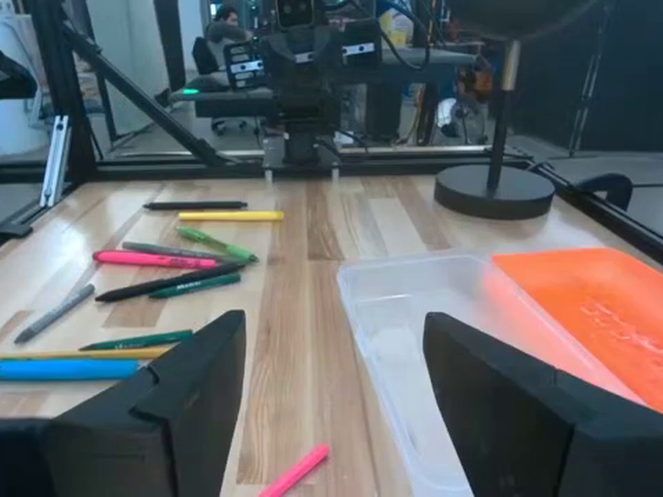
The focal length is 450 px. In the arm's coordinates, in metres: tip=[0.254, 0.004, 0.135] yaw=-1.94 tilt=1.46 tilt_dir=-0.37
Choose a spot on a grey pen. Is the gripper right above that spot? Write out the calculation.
Grey pen: at (86, 291)
Going straight down, the gripper lands: below the picture
Offset right in the picture ≈ -0.205 m
Offset up in the picture ≈ 0.272 m
Picture right, in the arm's axes = (cos(yaw), sin(yaw)) = (cos(-1.94), sin(-1.94)) = (-0.361, -0.933)
Picture up, in the arm's axes = (-sin(yaw), cos(yaw)) = (0.933, -0.361)
Move = offset right × picture right + offset up × picture up = -0.205 × (-0.361, -0.933) + 0.272 × (0.933, -0.361) = (0.328, 0.093) m
Goal = tip + move = (0.254, 0.004) + (0.328, 0.093) = (0.582, 0.097) m
Length of the move = √(0.328² + 0.093²) = 0.341 m
Lined up (within 0.02 m)? 0.341 ≥ 0.02, so no
